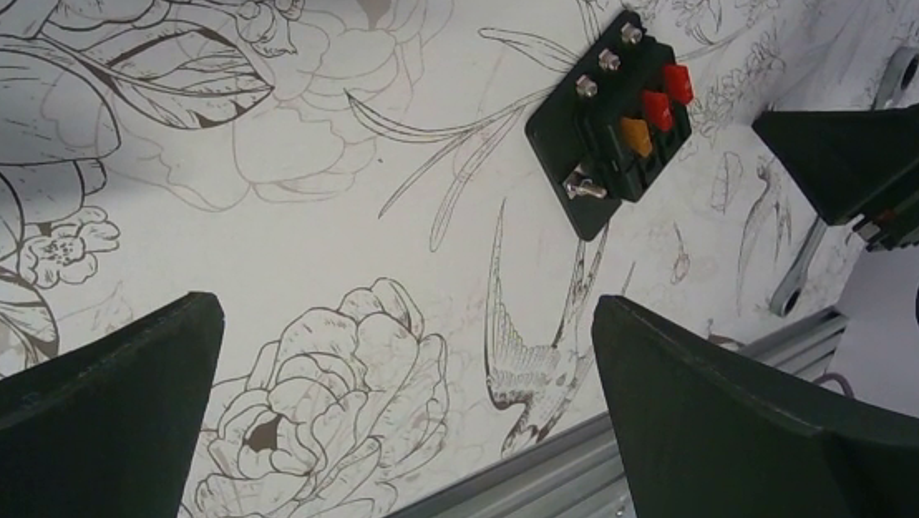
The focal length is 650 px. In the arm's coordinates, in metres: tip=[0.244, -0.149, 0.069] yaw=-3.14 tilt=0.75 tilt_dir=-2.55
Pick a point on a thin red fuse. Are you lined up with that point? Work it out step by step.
Thin red fuse: at (677, 75)
Where the gripper would land if lowered vertically: (254, 206)
Gap right in the image ≈ 0.176 m
Gap up in the image ≈ 0.017 m
Image right, in the arm's axes = (cos(yaw), sin(yaw)) = (cos(-3.14), sin(-3.14)) = (-1.000, -0.002)
Image up, in the arm's axes = (-sin(yaw), cos(yaw)) = (0.002, -1.000)
Move = gap right · image right + gap up · image up = 0.176 · (-1.000, -0.002) + 0.017 · (0.002, -1.000) = (-0.176, -0.017) m
Goal = tip + move = (0.244, -0.149) + (-0.176, -0.017) = (0.068, -0.166) m
Distance to move = √((-0.176)² + (-0.017)²) = 0.177 m
Lined up (within 0.02 m)? 0.177 ≥ 0.02, so no
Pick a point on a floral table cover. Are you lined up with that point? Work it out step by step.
Floral table cover: at (241, 63)
Where the gripper would land if lowered vertically: (254, 206)
Gap right in the image ≈ 0.001 m
Gap up in the image ≈ 0.043 m
Image right, in the arm's axes = (cos(yaw), sin(yaw)) = (cos(-3.14), sin(-3.14)) = (-1.000, -0.002)
Image up, in the arm's axes = (-sin(yaw), cos(yaw)) = (0.002, -1.000)
Move = gap right · image right + gap up · image up = 0.001 · (-1.000, -0.002) + 0.043 · (0.002, -1.000) = (-0.001, -0.043) m
Goal = tip + move = (0.244, -0.149) + (-0.001, -0.043) = (0.243, -0.192) m
Distance to move = √((-0.001)² + (-0.043)²) = 0.043 m
Lined up (within 0.02 m)? 0.043 ≥ 0.02, so no
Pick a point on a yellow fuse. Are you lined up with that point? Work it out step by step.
Yellow fuse: at (632, 127)
Where the gripper would land if lowered vertically: (254, 206)
Gap right in the image ≈ 0.150 m
Gap up in the image ≈ 0.001 m
Image right, in the arm's axes = (cos(yaw), sin(yaw)) = (cos(-3.14), sin(-3.14)) = (-1.000, -0.002)
Image up, in the arm's axes = (-sin(yaw), cos(yaw)) = (0.002, -1.000)
Move = gap right · image right + gap up · image up = 0.150 · (-1.000, -0.002) + 0.001 · (0.002, -1.000) = (-0.150, -0.001) m
Goal = tip + move = (0.244, -0.149) + (-0.150, -0.001) = (0.094, -0.150) m
Distance to move = √((-0.150)² + (-0.001)²) = 0.150 m
Lined up (within 0.02 m)? 0.150 ≥ 0.02, so no
